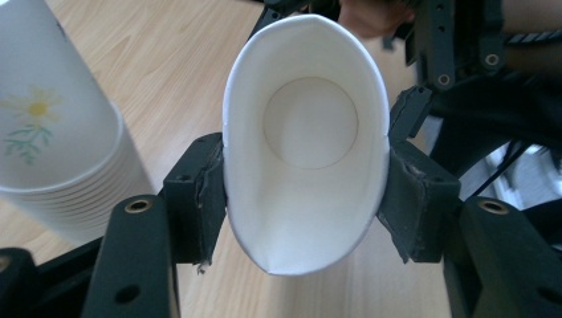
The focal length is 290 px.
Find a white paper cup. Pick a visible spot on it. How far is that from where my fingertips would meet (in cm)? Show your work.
Where the fingertips would meet: pixel (306, 164), depth: about 11.2 cm
White paper cup: pixel (305, 110), depth: about 14.6 cm
Forward = object depth - fingertip depth = 14.6 - 11.2 = 3.4 cm
Right of the fingertips: about 0.2 cm
Down from the fingertips: about -2.7 cm
Total distance = sqrt(forward^2 + right^2 + down^2) = sqrt(3.4^2 + 0.2^2 + (-2.7)^2) = 4.3 cm
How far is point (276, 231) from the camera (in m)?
0.114
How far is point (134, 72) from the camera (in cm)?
32.6
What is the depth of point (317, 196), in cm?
13.3
